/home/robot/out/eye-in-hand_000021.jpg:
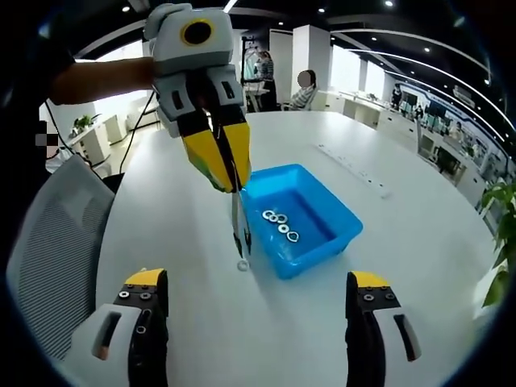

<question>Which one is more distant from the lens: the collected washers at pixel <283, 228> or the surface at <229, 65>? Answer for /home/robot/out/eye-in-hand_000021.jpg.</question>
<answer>collected washers at pixel <283, 228></answer>
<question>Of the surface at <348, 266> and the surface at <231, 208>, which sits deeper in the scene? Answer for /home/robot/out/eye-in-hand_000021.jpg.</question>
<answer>surface at <231, 208></answer>
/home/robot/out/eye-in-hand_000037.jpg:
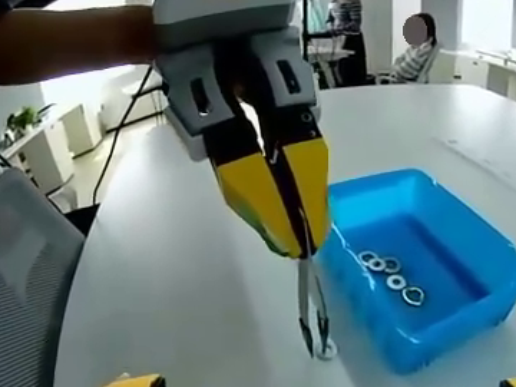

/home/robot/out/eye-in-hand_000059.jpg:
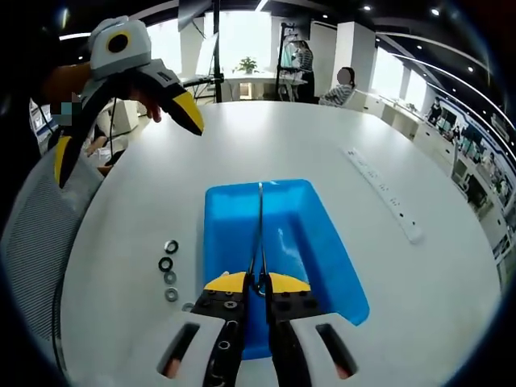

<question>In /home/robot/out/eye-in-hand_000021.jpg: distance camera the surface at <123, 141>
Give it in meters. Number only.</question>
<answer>2.794</answer>
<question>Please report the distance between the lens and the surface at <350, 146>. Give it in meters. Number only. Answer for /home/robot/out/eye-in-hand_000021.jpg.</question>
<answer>0.516</answer>
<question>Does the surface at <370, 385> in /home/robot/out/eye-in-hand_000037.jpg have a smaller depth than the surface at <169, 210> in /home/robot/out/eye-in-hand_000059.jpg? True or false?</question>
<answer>True</answer>
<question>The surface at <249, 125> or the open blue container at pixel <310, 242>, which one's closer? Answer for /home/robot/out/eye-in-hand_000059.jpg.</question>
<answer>open blue container at pixel <310, 242></answer>
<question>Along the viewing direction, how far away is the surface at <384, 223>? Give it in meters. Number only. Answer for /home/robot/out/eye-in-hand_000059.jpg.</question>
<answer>0.217</answer>
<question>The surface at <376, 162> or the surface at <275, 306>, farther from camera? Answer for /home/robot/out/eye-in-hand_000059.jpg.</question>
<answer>surface at <376, 162></answer>
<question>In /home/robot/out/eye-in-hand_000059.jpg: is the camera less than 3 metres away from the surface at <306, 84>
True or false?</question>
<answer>True</answer>
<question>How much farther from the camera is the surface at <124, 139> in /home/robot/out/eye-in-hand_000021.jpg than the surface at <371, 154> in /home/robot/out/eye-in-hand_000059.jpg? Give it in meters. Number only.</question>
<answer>2.571</answer>
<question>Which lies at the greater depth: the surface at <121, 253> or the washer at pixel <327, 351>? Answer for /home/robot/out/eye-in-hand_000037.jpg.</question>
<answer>surface at <121, 253></answer>
